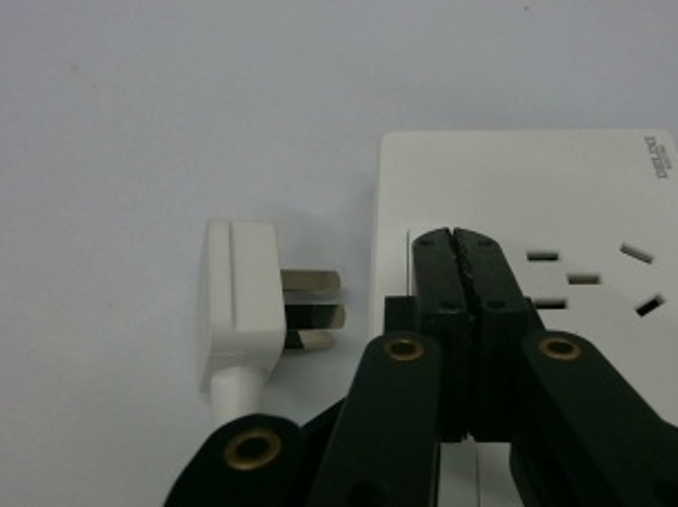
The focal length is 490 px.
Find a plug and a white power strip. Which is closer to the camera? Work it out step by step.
Plug: at (254, 327), depth ≈ 10.3 cm
White power strip: at (576, 196), depth ≈ 12.8 cm
Compare the depths: 10.3 < 12.8
Closer: plug
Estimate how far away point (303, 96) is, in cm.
18.3
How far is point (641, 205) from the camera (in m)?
0.127
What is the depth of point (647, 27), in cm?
20.0
